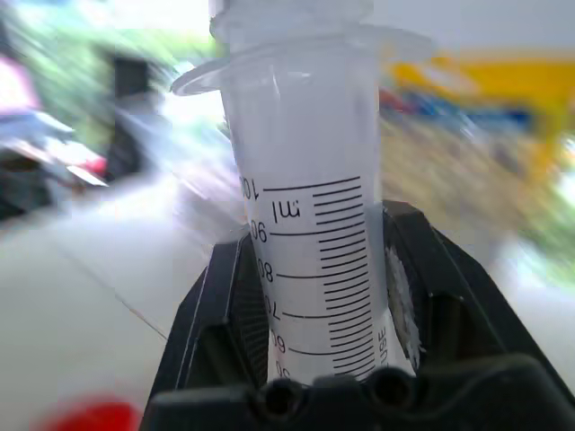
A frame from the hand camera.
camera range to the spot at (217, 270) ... 7.7cm
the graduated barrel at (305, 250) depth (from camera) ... 7.8cm
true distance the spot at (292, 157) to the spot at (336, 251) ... 2.3cm
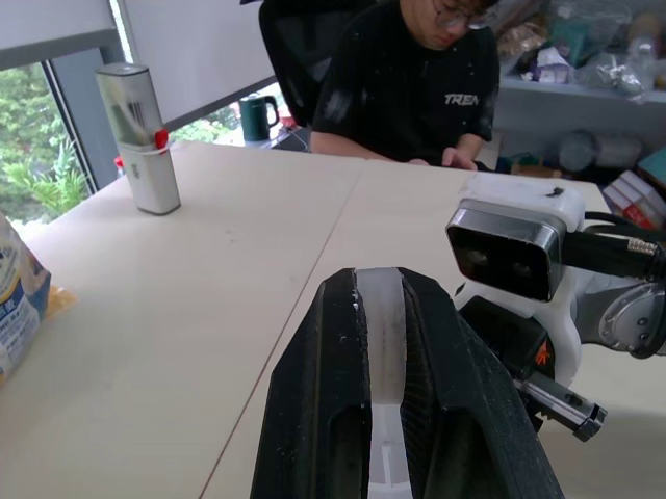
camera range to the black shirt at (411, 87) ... 96.9cm
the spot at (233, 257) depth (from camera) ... 50.3cm
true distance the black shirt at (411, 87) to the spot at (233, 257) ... 68.4cm
